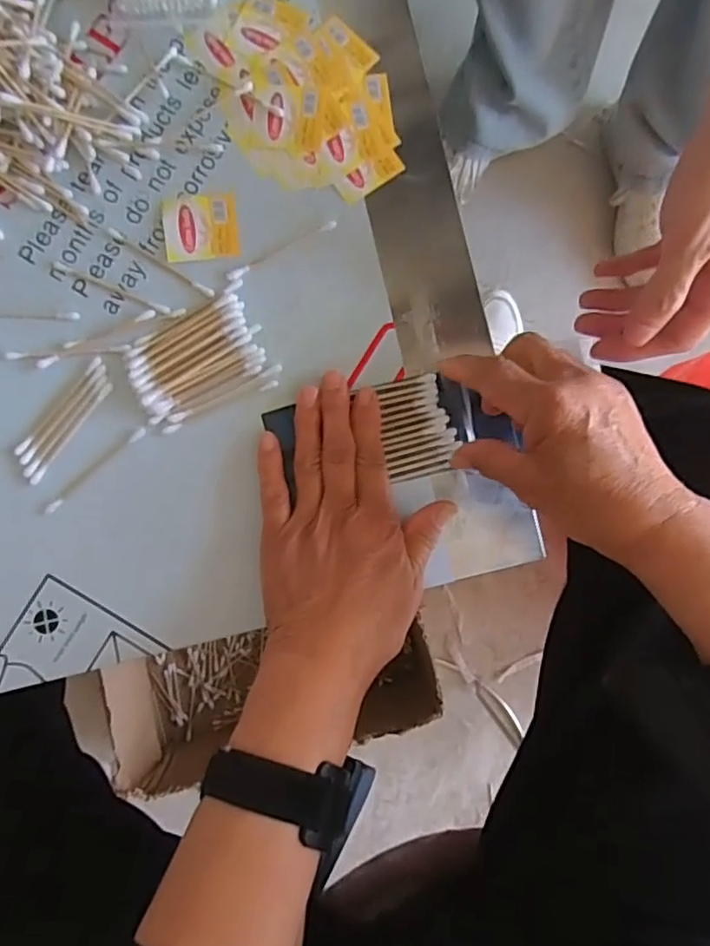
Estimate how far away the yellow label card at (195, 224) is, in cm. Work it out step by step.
Edge pixels: (162, 229), (239, 229)
Physical size ≈ 4.6 cm
Size in pixels = 239 − 162 = 77 px
Focal length ≈ 610 px
Depth = focal length × physical size / size in pixels = 610 × 4.6 / 77 = 36.4 cm
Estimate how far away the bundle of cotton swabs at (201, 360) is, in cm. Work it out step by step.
Edge pixels: (130, 384), (259, 327)
Physical size ≈ 8.3 cm
Size in pixels = √((259 − 130)² + (384 − 327)²) = 141 px
Depth = focal length × physical size / size in pixels = 610 × 8.3 / 141 = 35.9 cm
